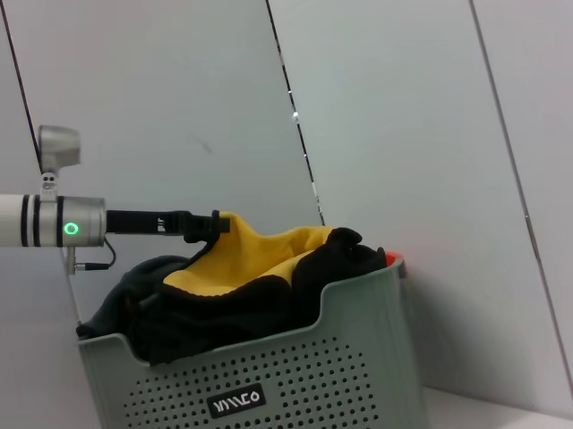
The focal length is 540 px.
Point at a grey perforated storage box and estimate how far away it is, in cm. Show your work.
Location: (343, 371)
Endpoints: (93, 394), (410, 344)
Size in pixels = sqrt((410 - 93)**2 + (394 - 344)**2) = 321 px
Real size ~ 32.2 cm
Depth = focal length * real size / size in pixels = 540 * 32.2 / 321 = 54.2 cm
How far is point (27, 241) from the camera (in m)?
0.55
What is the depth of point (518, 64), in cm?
52.6
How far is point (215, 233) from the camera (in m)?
0.64
